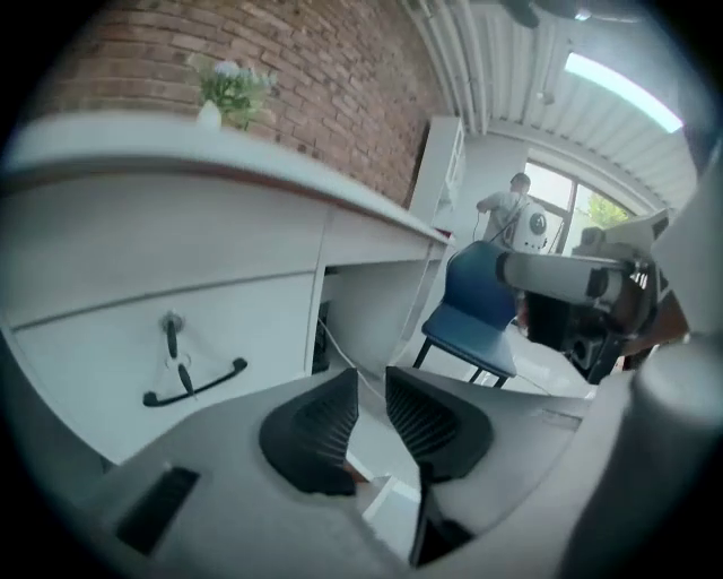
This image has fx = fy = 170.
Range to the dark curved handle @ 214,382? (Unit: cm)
13.2 centimetres
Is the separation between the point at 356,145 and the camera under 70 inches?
yep
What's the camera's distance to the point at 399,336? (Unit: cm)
77.4 centimetres
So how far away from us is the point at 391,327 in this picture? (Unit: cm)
78.8 centimetres
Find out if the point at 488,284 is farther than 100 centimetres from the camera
nope
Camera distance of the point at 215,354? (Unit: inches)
5.1 inches
